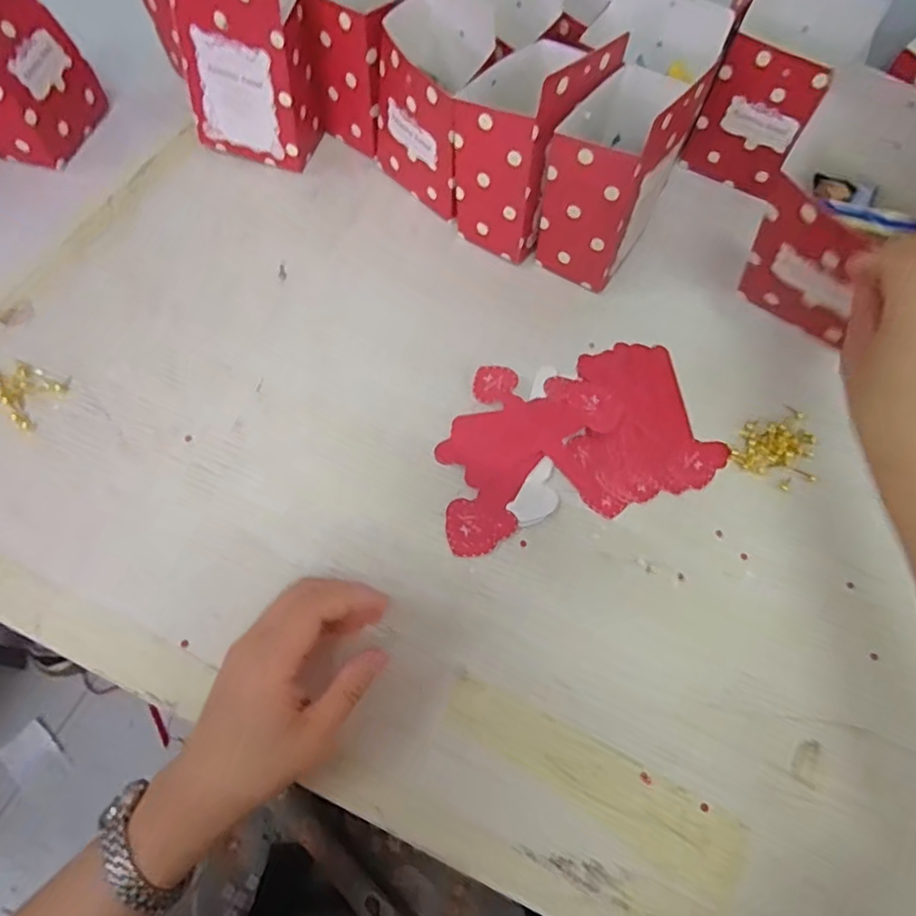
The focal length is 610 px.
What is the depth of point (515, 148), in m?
0.445
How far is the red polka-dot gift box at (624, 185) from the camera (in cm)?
47.6
